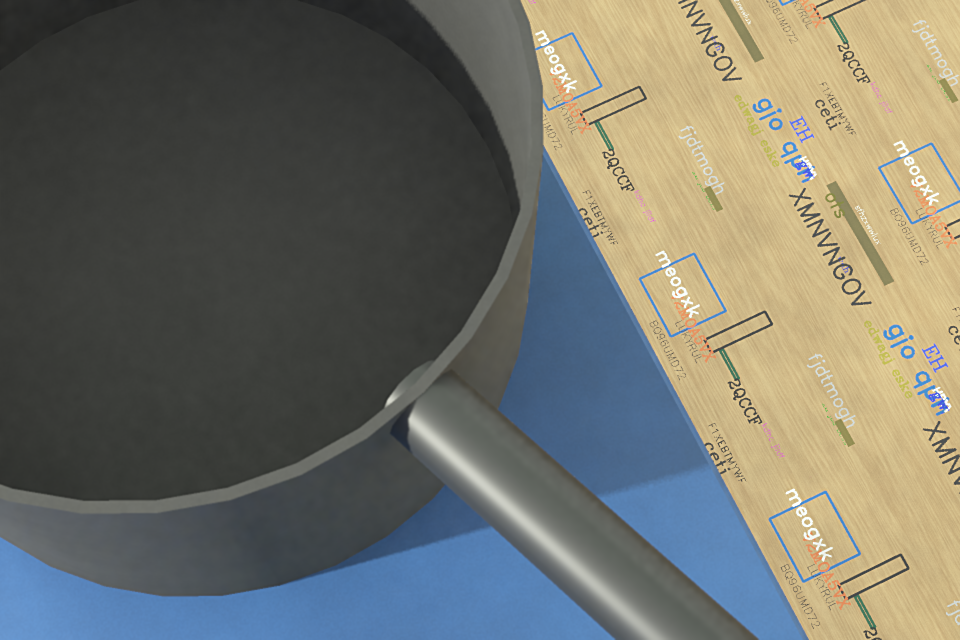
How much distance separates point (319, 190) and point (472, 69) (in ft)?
0.21

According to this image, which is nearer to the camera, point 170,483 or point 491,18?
point 491,18

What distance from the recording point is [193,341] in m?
0.61

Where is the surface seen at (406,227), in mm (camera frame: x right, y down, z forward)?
(-22, -28, 621)

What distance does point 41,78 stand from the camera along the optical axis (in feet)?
2.09

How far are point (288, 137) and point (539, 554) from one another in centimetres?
20.6

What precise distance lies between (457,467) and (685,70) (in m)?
0.89

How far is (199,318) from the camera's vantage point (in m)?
0.61

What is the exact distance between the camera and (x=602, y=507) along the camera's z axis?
474mm

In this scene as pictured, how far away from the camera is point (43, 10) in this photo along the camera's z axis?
62.9 cm

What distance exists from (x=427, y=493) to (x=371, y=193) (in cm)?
9.7

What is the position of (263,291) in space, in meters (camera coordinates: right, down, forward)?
(-0.064, -0.008, 0.615)

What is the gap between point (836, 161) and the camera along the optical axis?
1320mm

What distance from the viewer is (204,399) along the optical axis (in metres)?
0.60

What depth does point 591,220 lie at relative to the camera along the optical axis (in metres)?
1.31

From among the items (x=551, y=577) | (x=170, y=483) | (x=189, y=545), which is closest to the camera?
(x=551, y=577)

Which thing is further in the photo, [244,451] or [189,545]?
[244,451]

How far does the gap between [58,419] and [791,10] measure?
2.794 ft

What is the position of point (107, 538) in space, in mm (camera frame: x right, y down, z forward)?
(-92, 54, 509)

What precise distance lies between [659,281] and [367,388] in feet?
2.32

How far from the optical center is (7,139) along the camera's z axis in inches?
24.87

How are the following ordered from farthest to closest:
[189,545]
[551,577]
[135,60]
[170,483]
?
[135,60] → [170,483] → [189,545] → [551,577]
